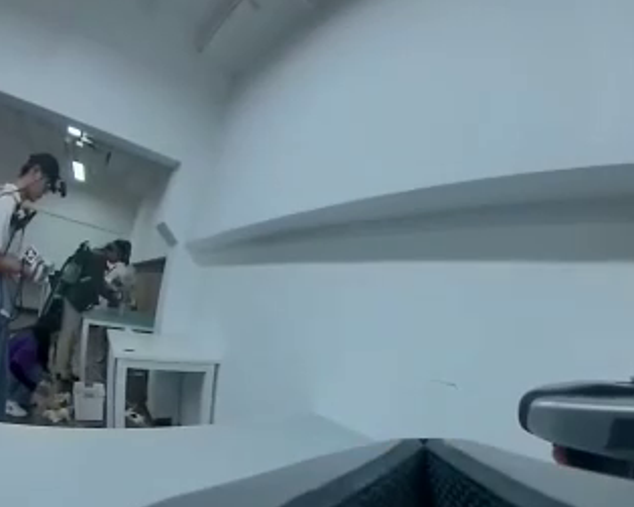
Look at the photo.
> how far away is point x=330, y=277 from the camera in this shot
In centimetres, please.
119.4 cm
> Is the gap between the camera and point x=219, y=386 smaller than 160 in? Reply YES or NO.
YES
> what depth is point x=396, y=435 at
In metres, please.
0.799 m
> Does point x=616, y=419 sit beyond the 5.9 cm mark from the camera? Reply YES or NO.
YES
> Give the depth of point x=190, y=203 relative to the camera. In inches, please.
101.7 in
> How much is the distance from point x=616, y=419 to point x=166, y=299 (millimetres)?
2729 mm
